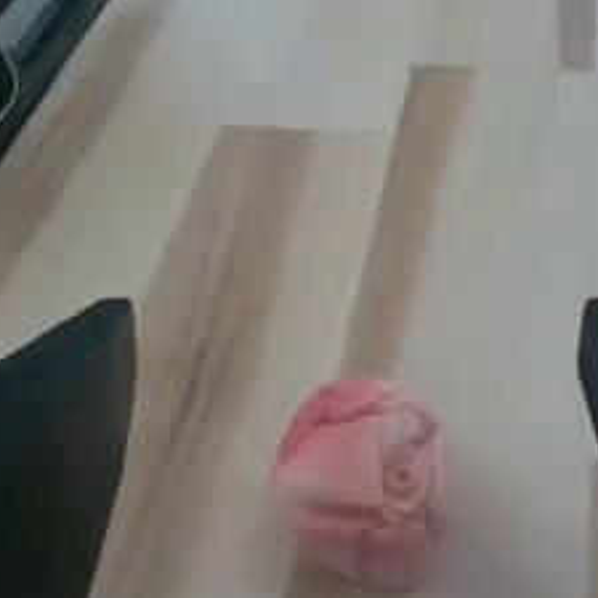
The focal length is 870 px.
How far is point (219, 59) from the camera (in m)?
0.23
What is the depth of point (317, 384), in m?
0.16
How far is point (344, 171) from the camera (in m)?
0.20
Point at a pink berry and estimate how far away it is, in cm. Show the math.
Position in the image: (360, 479)
Edge pixels: (351, 579), (362, 377)
Span in the image = sqrt((362 - 351)**2 + (579 - 377)**2) = 202 px
Real span ~ 2.8 cm
Distance from the camera = focal length * real span / span in the image = 870 * 2.8 / 202 = 12.1 cm
